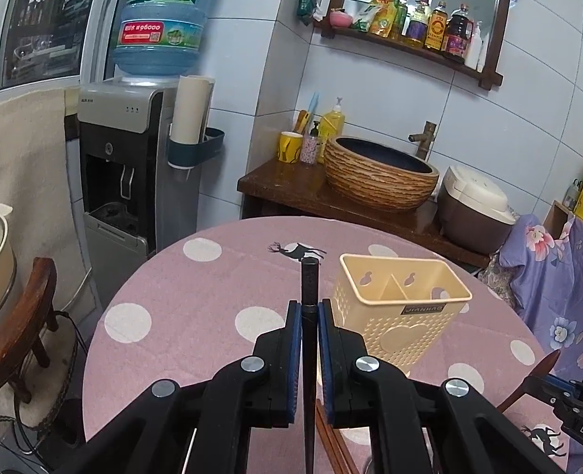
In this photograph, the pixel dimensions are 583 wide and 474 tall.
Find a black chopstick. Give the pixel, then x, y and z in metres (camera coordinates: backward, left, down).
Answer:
[309, 282], at (-0.118, -0.007, 0.019)

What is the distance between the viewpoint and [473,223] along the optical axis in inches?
26.05

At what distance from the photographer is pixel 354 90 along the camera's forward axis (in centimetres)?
103.0

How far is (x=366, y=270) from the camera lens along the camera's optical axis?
302mm

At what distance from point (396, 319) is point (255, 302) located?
8.96 inches

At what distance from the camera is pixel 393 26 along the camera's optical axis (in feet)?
2.625

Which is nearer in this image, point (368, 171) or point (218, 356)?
point (218, 356)

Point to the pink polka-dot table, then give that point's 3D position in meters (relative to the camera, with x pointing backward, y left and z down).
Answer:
(196, 296), at (-0.405, 0.140, 0.087)

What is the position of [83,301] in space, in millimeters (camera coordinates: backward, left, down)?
(-882, 808, 246)

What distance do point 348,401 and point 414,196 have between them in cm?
80.4

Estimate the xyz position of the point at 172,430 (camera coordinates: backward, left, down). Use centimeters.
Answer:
(-5.6, 3.0, 4.8)

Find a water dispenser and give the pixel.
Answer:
(135, 183)

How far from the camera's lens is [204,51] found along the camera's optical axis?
2.413 feet

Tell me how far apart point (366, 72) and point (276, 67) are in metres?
0.406

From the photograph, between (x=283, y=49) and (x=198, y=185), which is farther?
(x=198, y=185)

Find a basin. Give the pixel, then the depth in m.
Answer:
(380, 173), 0.736 m

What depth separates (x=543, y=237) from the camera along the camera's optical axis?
2.108 feet

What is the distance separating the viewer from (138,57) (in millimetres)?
559

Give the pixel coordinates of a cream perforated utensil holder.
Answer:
(404,310)

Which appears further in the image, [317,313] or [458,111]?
[458,111]

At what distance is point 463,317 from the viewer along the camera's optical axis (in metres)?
0.463

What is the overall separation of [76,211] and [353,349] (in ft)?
3.322
